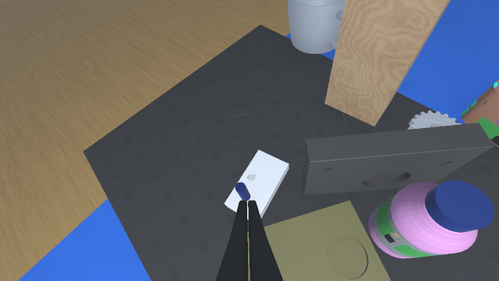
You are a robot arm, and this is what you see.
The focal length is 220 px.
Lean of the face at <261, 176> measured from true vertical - 90°
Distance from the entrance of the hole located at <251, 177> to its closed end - 0.4 cm
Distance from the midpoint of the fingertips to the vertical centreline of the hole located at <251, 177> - 4.9 cm
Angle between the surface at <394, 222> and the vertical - 0°
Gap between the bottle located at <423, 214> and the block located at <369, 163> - 1.6 cm
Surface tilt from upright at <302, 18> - 2°
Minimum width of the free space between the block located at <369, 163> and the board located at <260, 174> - 1.8 cm
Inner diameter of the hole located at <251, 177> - 1.0 cm
